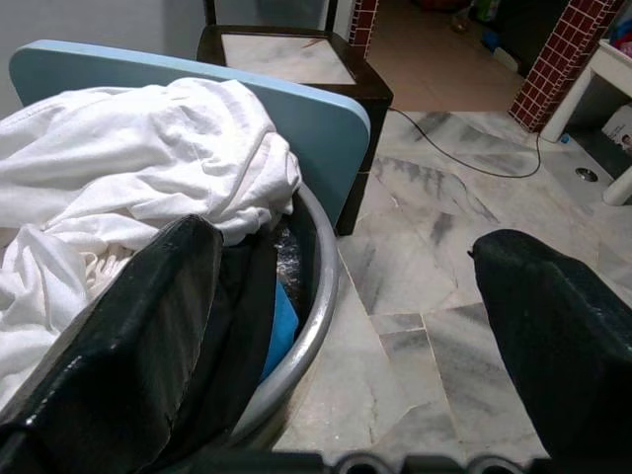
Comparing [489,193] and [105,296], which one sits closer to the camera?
[105,296]

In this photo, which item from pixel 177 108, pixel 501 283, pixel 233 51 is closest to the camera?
pixel 501 283

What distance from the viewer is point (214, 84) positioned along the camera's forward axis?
0.374 m

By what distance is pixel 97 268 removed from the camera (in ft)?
0.774

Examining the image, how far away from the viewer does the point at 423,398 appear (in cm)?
86.8

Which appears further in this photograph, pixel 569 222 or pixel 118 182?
pixel 569 222

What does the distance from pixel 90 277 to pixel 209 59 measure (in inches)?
31.31

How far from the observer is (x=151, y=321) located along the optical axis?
0.061 metres

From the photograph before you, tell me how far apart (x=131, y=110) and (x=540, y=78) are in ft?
5.847

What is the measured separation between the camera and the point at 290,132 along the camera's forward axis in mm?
423

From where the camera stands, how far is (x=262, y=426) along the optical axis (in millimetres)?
292

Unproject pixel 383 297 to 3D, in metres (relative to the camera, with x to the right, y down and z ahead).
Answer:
(0.170, 0.167, 1.027)

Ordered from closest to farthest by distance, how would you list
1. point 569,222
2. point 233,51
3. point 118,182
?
point 118,182 → point 233,51 → point 569,222

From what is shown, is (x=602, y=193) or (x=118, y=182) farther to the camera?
(x=602, y=193)

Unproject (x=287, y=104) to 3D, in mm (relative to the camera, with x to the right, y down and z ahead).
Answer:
(-31, -133, 404)

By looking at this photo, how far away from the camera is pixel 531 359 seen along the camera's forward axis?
77 millimetres

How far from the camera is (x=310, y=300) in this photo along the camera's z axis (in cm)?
32.1

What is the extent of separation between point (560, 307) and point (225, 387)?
200mm

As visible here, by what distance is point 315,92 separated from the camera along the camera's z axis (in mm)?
409

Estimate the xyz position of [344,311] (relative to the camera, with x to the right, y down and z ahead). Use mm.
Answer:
(65, 195, 987)

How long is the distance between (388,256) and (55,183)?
92.8 centimetres

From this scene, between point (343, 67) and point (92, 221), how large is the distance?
818 mm

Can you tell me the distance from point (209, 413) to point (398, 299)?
33.76 inches
